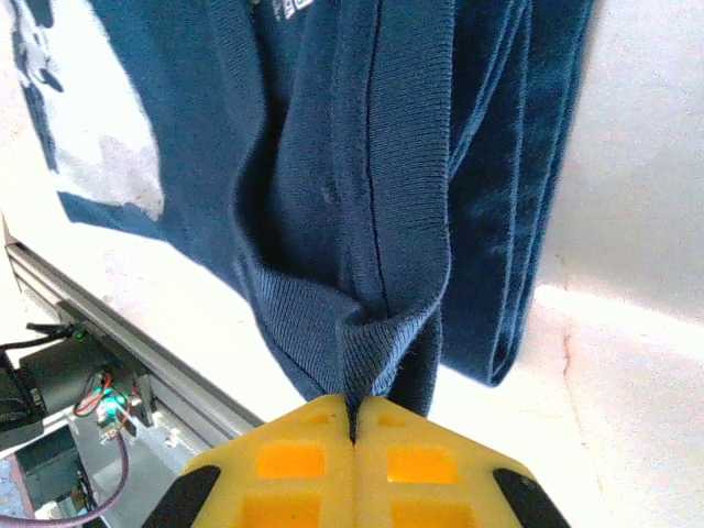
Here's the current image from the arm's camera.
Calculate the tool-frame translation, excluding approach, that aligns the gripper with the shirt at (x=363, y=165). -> 0.2cm right / 4.5cm up
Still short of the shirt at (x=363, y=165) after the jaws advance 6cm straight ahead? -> No
